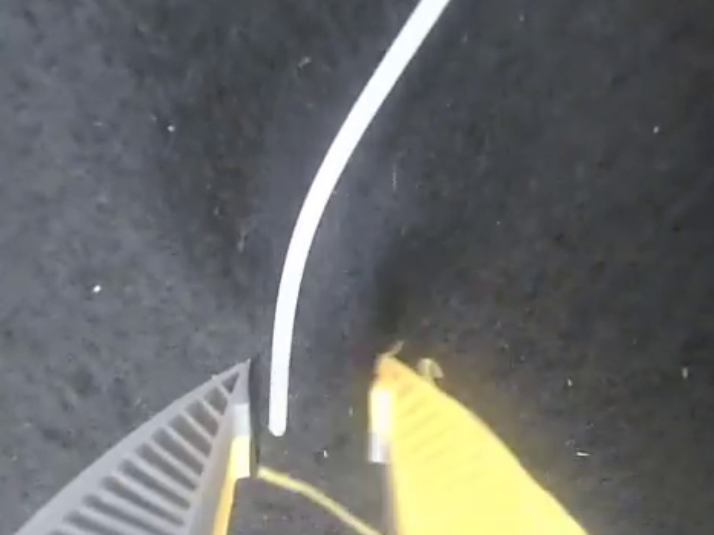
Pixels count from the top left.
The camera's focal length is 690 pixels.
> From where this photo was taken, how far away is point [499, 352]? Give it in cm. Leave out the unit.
14.3
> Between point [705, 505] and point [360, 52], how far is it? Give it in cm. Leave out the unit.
13.5
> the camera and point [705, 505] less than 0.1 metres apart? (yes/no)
no
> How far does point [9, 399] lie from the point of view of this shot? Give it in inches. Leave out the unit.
5.4
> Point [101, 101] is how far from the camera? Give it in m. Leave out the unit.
0.113
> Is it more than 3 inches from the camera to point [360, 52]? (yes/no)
yes
